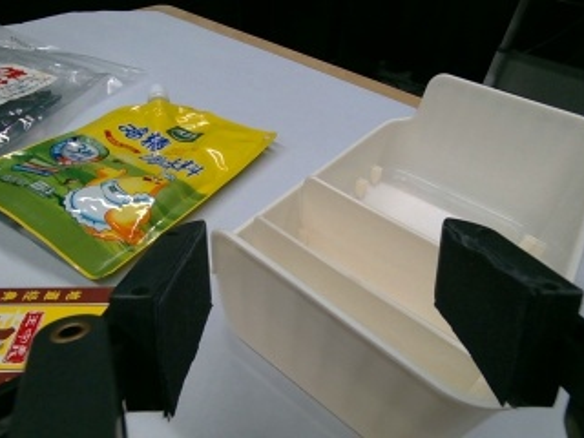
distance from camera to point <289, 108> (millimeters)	431
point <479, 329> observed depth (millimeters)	82
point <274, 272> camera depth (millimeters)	148
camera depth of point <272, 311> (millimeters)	168
